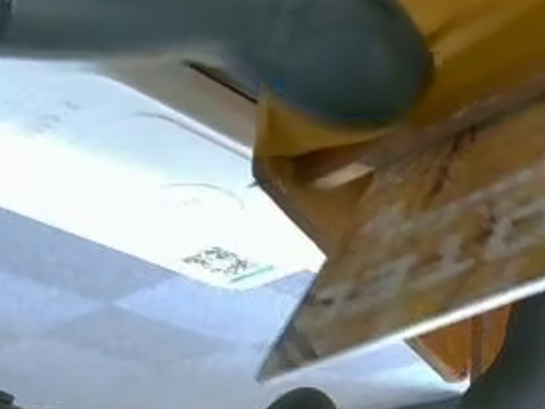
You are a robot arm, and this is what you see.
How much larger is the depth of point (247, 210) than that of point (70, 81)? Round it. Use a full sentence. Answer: In this image, point (247, 210) is behind point (70, 81) by roughly 5 centimeters.
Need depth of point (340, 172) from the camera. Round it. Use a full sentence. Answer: The distance between the camera and point (340, 172) comes out to 14 centimeters.
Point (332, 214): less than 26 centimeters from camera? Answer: Yes.
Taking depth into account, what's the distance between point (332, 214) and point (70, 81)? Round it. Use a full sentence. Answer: The vector from point (332, 214) to point (70, 81) has a length of 9 centimeters.
